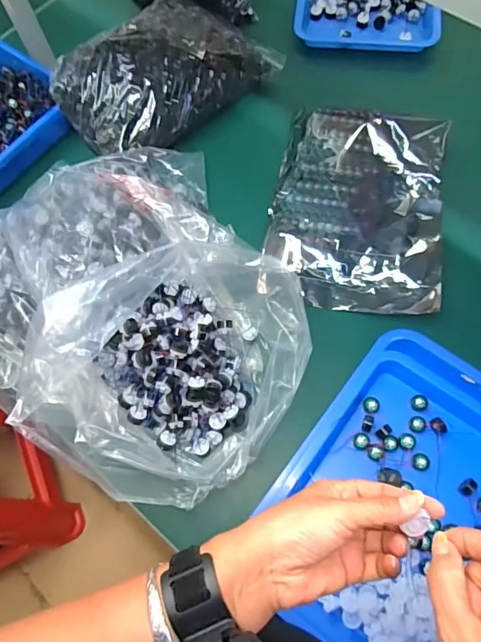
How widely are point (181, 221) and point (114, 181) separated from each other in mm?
104

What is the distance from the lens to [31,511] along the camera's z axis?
45.12 inches

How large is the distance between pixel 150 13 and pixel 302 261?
1.665ft

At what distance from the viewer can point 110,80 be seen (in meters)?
0.744

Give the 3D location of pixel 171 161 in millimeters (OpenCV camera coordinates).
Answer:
(-111, -257, 752)

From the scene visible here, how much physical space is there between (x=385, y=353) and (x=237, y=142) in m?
0.500

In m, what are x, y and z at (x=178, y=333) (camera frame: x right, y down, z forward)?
(-0.080, 0.016, 0.594)

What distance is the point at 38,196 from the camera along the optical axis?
28.31 inches

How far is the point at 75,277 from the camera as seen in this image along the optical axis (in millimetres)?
558

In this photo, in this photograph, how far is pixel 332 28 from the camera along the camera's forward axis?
89.6 centimetres

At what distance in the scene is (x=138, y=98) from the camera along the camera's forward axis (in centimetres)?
73.7

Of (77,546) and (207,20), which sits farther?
(77,546)

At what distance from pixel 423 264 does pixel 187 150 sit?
447 millimetres

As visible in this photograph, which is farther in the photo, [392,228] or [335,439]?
[392,228]

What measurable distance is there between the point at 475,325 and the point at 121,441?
57.2 centimetres

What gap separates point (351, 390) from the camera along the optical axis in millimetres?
603

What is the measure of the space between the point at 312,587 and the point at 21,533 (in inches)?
43.16

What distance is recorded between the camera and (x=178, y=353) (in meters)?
0.571

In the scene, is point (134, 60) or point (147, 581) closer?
point (147, 581)

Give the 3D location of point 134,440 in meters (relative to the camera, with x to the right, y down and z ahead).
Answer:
(-0.131, 0.147, 0.564)

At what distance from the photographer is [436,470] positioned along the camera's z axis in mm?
575

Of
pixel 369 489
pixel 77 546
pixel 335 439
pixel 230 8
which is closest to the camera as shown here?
pixel 369 489

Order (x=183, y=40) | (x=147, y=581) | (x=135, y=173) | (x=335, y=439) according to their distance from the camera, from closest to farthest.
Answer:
(x=147, y=581)
(x=335, y=439)
(x=135, y=173)
(x=183, y=40)
